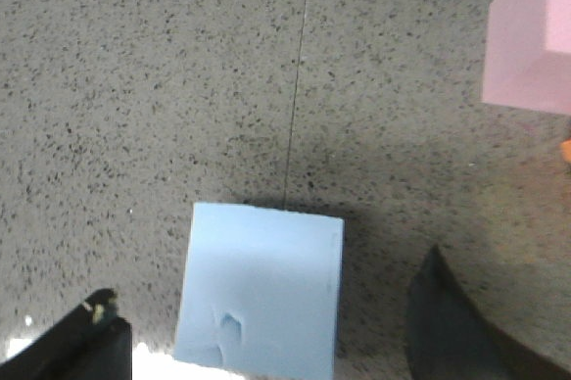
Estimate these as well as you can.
Query: How far forward of the tool tip is the blue block, along the tool axis? Answer in mm.
Result: 57 mm
